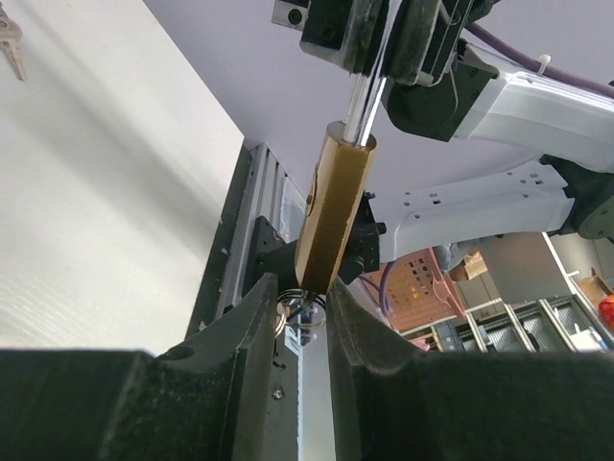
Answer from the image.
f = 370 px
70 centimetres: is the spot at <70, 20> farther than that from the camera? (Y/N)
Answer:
N
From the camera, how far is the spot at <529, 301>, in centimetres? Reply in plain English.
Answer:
The spot at <529, 301> sits 100.2 centimetres from the camera.
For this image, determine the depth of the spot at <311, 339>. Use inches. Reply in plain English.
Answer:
In this image, the depth of the spot at <311, 339> is roughly 19.6 inches.
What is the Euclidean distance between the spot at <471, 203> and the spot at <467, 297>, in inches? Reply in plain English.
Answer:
A string stretched from the spot at <471, 203> to the spot at <467, 297> would measure 171.1 inches.
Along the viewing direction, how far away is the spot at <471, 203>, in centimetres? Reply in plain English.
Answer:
The spot at <471, 203> appears at a camera distance of 37.5 centimetres.
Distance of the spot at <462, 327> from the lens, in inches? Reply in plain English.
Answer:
The spot at <462, 327> is at a depth of 174.0 inches.
